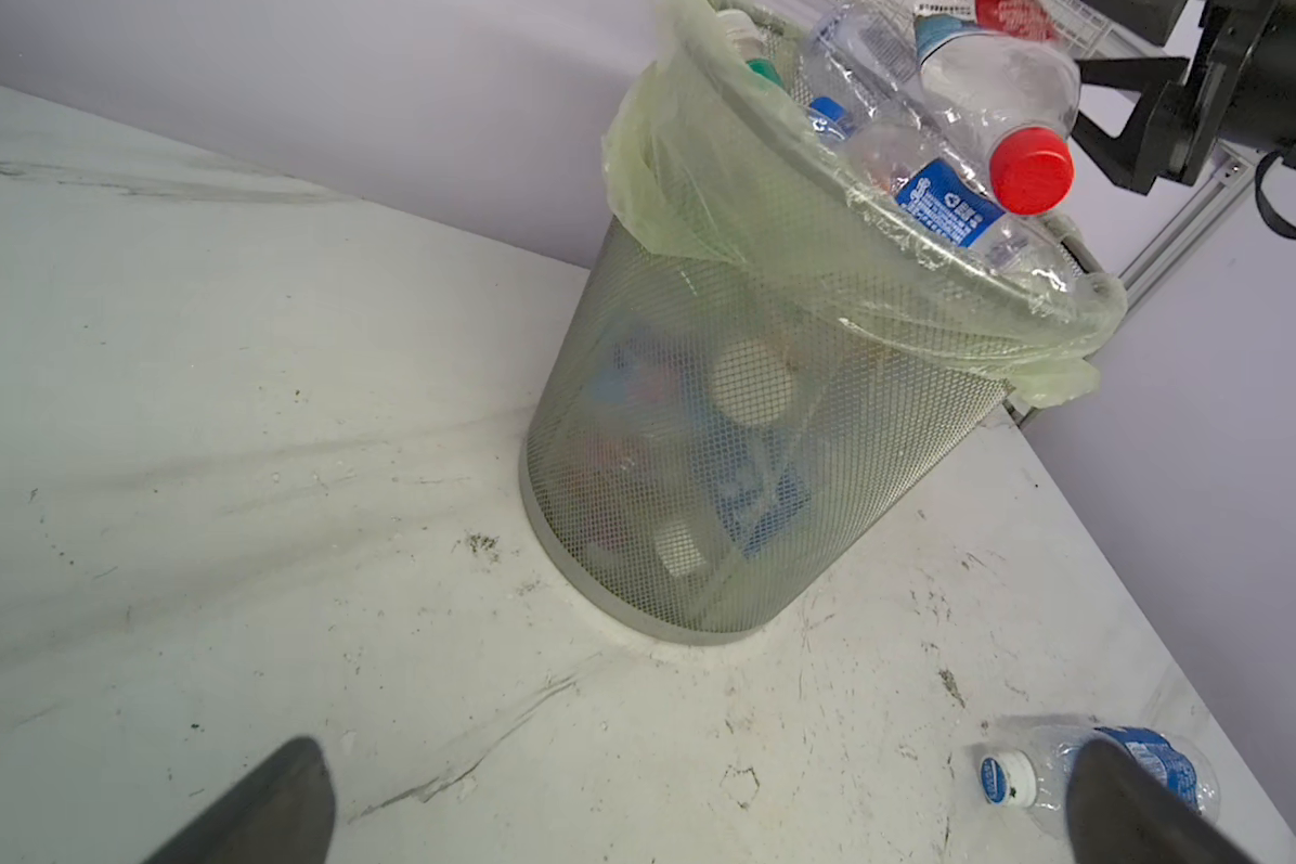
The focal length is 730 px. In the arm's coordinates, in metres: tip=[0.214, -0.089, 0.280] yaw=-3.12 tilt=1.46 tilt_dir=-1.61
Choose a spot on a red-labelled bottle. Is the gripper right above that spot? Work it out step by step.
Red-labelled bottle: pixel (992, 53)
Going straight down, the gripper lands: below the image
Offset right in the image ≈ 0.108 m
Offset up in the image ≈ 0.304 m
Image right, in the arm's axes = (cos(yaw), sin(yaw)) = (cos(-3.12), sin(-3.12)) = (-1.000, -0.022)
Image up, in the arm's axes = (-sin(yaw), cos(yaw)) = (0.022, -1.000)
Move = offset right * image right + offset up * image up = 0.108 * (-1.000, -0.022) + 0.304 * (0.022, -1.000) = (-0.101, -0.306) m
Target = tip + move = (0.214, -0.089) + (-0.101, -0.306) = (0.113, -0.395) m
Length of the move = sqrt((-0.101)^2 + (-0.306)^2) = 0.322 m
Lined up (within 0.02 m)? 0.322 >= 0.02, so no
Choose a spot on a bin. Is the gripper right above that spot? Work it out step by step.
Bin: pixel (754, 460)
Going straight down, the gripper lands: below the image
Offset right in the image ≈ 0.089 m
Offset up in the image ≈ 0.226 m
Image right, in the arm's axes = (cos(yaw), sin(yaw)) = (cos(-3.12), sin(-3.12)) = (-1.000, -0.022)
Image up, in the arm's axes = (-sin(yaw), cos(yaw)) = (0.022, -1.000)
Move = offset right * image right + offset up * image up = 0.089 * (-1.000, -0.022) + 0.226 * (0.022, -1.000) = (-0.084, -0.228) m
Target = tip + move = (0.214, -0.089) + (-0.084, -0.228) = (0.130, -0.317) m
Length of the move = sqrt((-0.084)^2 + (-0.228)^2) = 0.243 m
Lined up (within 0.02 m)? 0.243 >= 0.02, so no
